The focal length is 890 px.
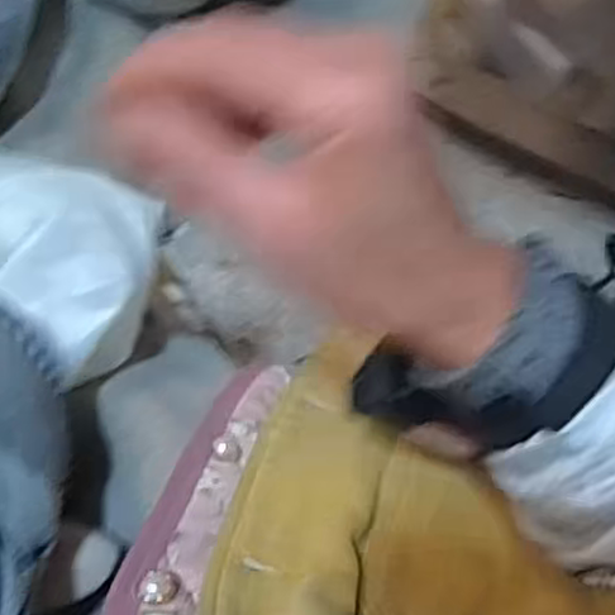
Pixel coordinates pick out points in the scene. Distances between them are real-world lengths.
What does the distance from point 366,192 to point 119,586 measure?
182mm

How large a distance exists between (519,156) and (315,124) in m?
0.770

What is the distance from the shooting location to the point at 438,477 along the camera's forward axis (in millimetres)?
397

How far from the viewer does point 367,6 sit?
3.516 ft

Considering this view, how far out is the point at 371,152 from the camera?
23.5cm

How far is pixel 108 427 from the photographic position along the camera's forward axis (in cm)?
42.5

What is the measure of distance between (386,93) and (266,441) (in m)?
0.214

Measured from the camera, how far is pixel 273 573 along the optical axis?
1.108ft

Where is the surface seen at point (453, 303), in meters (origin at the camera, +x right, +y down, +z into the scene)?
(0.042, 0.000, 0.260)

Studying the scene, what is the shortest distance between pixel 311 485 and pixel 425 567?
2.36 inches

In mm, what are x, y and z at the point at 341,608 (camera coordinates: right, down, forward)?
(12, 109, 312)

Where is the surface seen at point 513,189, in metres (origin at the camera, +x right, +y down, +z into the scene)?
(0.217, -0.122, 0.980)

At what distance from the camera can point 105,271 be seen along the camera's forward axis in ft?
1.405

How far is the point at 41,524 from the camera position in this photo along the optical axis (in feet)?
1.086

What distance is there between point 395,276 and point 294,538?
149 mm

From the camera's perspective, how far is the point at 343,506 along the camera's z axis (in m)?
0.377

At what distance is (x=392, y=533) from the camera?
369mm
